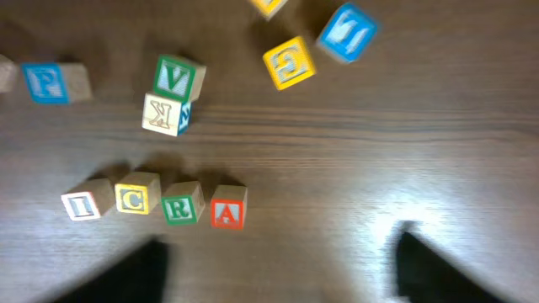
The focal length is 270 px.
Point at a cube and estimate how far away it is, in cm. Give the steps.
Location: (289, 61)
Endpoints: (270, 73), (308, 54)
Apparent size = sqrt((308 - 270)**2 + (73 - 54)**2) = 42 px
Actual size ~ 3.0 cm
Depth = focal length * actual size / apparent size = 270 * 3.0 / 42 = 19.3 cm
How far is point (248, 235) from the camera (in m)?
0.287
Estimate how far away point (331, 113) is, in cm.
23.9
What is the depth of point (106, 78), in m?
0.239
